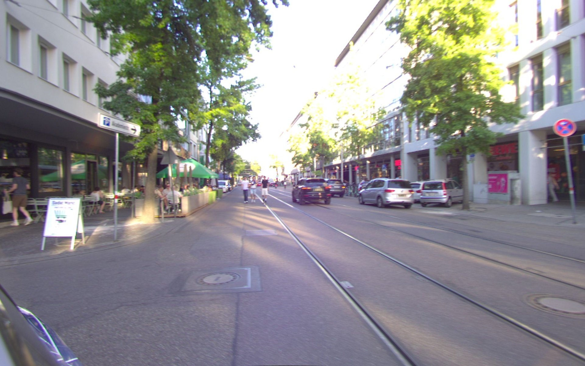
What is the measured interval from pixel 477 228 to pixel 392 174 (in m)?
22.6

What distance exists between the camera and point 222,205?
71.1 feet

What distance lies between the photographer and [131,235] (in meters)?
9.14

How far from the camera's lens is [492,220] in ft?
40.4

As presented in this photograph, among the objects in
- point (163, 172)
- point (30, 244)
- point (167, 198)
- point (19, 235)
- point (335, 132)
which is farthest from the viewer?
point (335, 132)

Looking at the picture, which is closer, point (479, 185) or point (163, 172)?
point (479, 185)

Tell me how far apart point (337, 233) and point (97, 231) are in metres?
7.72

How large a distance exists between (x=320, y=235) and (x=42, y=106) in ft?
28.8

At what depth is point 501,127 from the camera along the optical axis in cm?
1736

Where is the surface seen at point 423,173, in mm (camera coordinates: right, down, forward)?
(14006, -822, 31515)

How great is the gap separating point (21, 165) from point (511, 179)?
23307 millimetres

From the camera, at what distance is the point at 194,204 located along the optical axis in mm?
16256

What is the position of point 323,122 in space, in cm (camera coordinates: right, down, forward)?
(502, -812, 4276)

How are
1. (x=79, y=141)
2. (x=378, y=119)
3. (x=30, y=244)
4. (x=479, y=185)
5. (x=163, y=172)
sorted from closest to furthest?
(x=30, y=244) → (x=79, y=141) → (x=479, y=185) → (x=163, y=172) → (x=378, y=119)

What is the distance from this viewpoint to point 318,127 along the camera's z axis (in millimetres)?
43651

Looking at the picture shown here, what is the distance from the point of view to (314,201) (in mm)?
18295

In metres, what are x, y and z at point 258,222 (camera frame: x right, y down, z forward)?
(-1.14, 1.54, 11.91)

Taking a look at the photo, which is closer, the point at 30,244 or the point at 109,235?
the point at 30,244

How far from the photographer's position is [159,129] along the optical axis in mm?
11885

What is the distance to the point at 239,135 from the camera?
127ft

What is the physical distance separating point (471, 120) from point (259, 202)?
14805mm

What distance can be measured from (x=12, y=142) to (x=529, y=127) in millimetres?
24064
